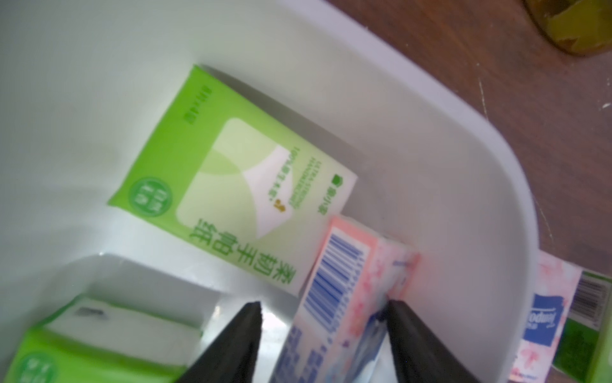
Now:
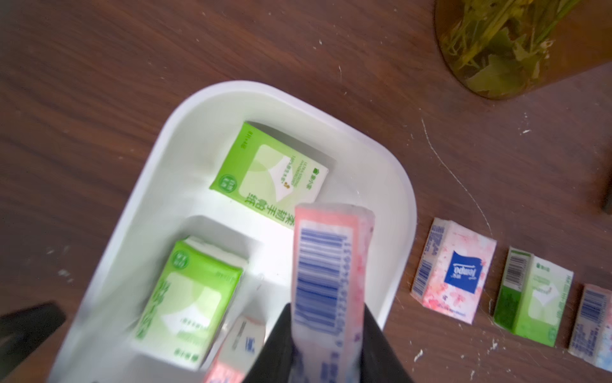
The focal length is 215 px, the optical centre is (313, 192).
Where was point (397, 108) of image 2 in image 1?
[445, 62]
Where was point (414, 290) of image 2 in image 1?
hidden
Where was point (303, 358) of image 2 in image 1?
moved
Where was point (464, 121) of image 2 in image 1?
[534, 87]
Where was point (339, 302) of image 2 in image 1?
moved
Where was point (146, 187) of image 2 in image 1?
out of view
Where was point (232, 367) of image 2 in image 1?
out of view
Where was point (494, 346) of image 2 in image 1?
out of view
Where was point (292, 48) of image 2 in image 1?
out of view
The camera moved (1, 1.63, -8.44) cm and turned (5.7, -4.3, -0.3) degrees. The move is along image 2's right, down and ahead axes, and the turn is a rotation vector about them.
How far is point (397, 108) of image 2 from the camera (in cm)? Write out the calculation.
Match in image 1: (445, 62)
Lens distortion: small, but non-square pixels can throw off triangulation
Depth: about 22.5 cm
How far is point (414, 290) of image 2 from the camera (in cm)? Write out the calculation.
Match in image 1: hidden, so can't triangulate
Depth: about 21.1 cm
